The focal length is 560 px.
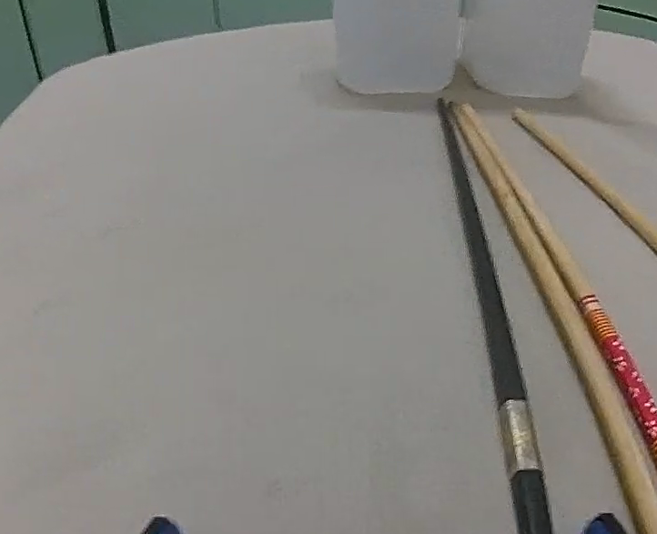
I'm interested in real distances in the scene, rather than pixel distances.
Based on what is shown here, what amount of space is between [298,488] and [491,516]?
45 mm

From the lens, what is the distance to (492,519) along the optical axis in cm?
11.0

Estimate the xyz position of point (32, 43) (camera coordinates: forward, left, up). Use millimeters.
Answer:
(1517, 953, 757)

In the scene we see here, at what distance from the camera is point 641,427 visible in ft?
0.40

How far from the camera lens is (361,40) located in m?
0.28

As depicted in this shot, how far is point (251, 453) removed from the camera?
129mm

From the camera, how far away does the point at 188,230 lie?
8.02 inches

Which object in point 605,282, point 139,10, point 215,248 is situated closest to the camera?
point 605,282

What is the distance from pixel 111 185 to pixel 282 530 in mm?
181

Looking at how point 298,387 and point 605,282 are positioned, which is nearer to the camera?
point 298,387

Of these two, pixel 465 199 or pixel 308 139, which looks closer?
pixel 465 199

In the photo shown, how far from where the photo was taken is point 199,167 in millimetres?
241

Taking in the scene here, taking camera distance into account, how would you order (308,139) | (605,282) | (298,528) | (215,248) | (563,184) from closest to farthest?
(298,528)
(605,282)
(215,248)
(563,184)
(308,139)

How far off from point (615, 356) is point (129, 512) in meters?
0.14

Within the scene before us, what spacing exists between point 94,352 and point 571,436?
5.44 inches

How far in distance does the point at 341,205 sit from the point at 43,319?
11.5 centimetres

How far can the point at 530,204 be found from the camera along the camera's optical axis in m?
0.20

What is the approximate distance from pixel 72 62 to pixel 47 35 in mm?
174

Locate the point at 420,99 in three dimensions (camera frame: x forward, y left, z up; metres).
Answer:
(0.287, -0.047, 0.091)

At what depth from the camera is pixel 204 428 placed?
0.445ft

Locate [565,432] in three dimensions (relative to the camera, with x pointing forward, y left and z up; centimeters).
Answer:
(12.7, -6.0, -4.1)

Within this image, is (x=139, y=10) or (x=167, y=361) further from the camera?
(x=139, y=10)

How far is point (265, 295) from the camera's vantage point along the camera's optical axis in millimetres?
172
